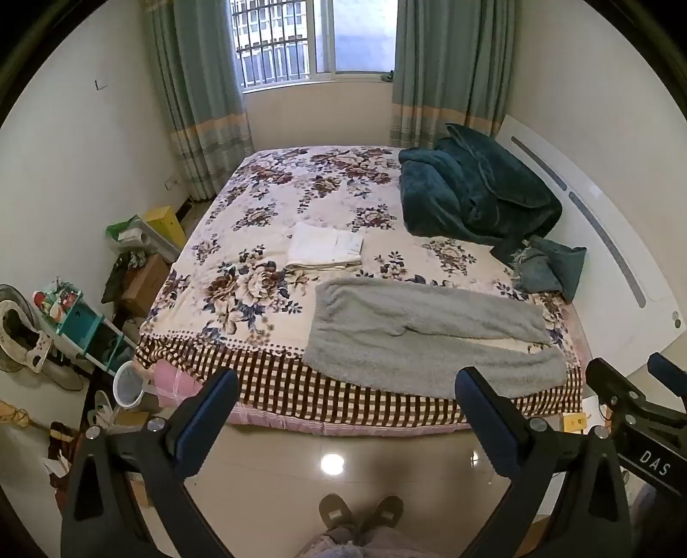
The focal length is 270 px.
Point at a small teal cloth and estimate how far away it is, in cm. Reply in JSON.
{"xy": [550, 266], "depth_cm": 89.3}
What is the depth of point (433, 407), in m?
0.669
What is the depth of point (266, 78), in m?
1.459
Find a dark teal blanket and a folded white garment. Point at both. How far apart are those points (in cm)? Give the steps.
Dark teal blanket: pixel (472, 189), depth ≈ 98.2 cm
Folded white garment: pixel (324, 247), depth ≈ 99.3 cm
Difference in the image plane ≈ 68.0 cm
Depth difference = 99.3 − 98.2 = 1.1 cm
Total distance = √(difference in the image plane² + depth difference²) = √(68.0² + 1.1²) = 68.0 cm
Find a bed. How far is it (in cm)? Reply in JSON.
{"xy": [275, 386], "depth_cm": 68.7}
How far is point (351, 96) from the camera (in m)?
1.463
